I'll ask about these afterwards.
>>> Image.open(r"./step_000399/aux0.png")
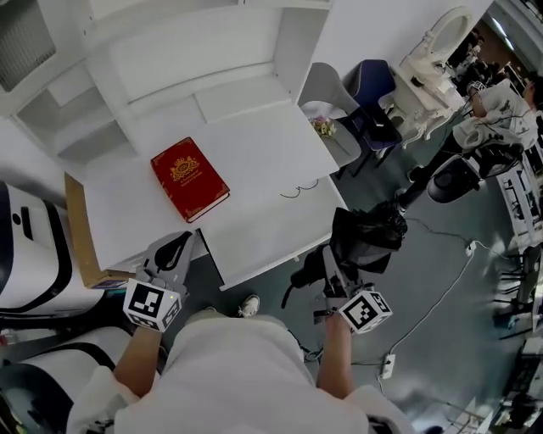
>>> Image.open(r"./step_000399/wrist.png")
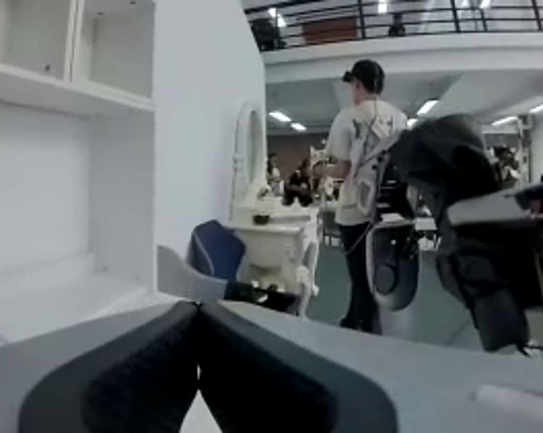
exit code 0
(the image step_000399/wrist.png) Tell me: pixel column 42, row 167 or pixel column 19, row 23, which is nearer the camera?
pixel column 19, row 23
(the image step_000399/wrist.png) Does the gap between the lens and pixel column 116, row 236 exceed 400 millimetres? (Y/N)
Y.
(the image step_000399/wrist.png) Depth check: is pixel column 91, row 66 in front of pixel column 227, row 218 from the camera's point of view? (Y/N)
Y.
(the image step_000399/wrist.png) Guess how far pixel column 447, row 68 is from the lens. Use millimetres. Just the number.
3829
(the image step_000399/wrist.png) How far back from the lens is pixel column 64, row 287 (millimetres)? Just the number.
721
